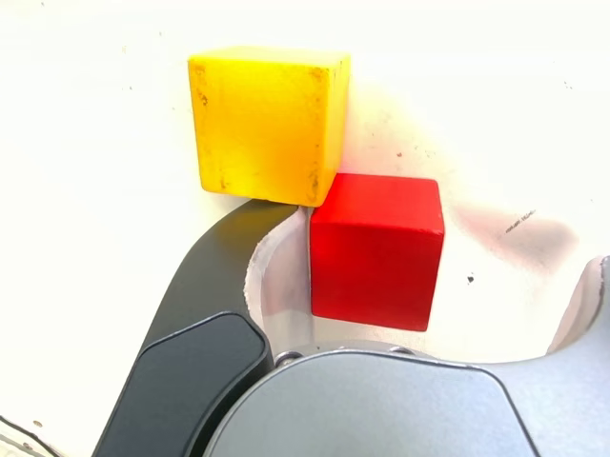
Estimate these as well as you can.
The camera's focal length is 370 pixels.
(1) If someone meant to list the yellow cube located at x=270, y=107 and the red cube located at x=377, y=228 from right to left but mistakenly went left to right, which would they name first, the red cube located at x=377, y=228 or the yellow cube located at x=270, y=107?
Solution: the yellow cube
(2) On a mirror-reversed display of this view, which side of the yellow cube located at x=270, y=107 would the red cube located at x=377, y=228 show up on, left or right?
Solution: left
